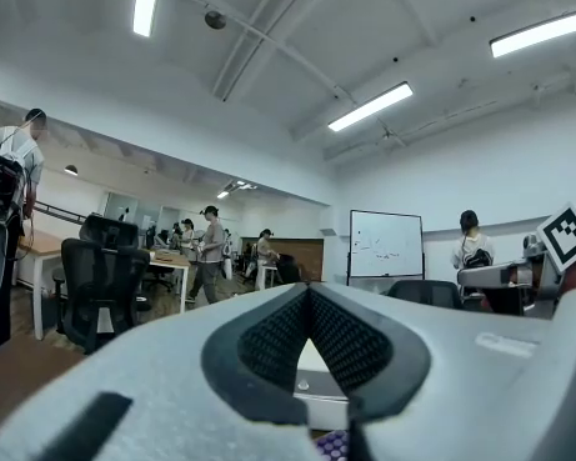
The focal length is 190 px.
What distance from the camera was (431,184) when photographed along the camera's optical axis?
237.2 cm

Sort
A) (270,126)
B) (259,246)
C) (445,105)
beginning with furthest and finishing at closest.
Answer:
1. (259,246)
2. (270,126)
3. (445,105)

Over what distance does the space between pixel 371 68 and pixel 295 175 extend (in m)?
2.172

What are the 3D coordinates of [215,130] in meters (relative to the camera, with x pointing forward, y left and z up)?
(2.516, 1.132, 1.482)

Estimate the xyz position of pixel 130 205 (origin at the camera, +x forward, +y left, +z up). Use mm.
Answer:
(4280, 4241, 501)

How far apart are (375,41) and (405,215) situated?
92.02 inches

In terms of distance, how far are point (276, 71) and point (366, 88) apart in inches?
50.73

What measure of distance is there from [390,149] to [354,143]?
0.694 metres

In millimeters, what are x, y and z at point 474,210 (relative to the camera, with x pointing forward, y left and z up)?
(1882, -2502, 155)

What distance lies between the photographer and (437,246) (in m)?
2.305

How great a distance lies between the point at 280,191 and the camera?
327.7 centimetres

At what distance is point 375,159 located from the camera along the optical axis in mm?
3193

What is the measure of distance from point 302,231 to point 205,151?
3064mm

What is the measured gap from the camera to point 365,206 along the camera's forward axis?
3.314m

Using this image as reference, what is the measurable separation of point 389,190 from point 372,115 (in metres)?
1.322

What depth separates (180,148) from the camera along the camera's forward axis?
7.425ft

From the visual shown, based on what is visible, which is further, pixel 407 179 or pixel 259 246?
pixel 259 246

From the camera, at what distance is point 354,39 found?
137.7cm

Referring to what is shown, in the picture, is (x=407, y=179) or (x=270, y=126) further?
(x=270, y=126)

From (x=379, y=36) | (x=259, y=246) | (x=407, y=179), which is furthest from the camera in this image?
(x=259, y=246)

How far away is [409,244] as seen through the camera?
241.1cm

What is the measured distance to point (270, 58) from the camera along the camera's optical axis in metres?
1.801
